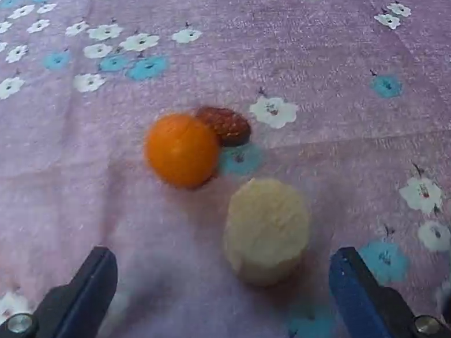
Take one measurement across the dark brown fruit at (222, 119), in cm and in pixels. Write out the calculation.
Actual size ≈ 2.6 cm
Edges: (211, 106), (244, 143)
Size in pixels = sqrt((244 - 211)^2 + (143 - 106)^2) = 50 px
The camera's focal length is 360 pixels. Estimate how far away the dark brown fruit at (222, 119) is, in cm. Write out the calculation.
Distance = focal length * actual size / size in pixels = 360 * 2.6 / 50 = 18.7 cm
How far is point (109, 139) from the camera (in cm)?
18.9
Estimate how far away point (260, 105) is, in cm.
20.6
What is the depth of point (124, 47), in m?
0.239
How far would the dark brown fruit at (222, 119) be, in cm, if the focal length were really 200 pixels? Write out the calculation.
Distance = focal length * actual size / size in pixels = 200 * 2.6 / 50 = 10.4 cm
